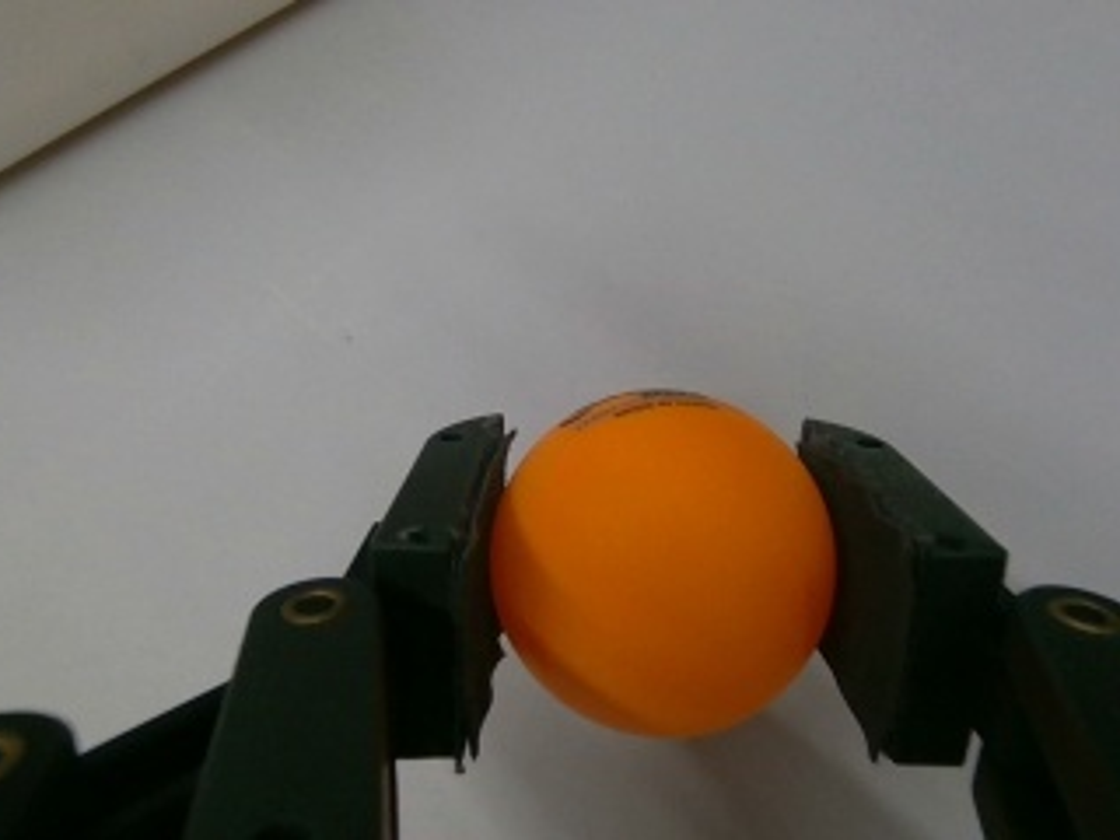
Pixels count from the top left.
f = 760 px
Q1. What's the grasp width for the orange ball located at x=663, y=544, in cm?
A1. Approximately 3.3 centimeters.

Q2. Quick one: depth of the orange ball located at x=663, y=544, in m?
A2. Approximately 0.068 meters.

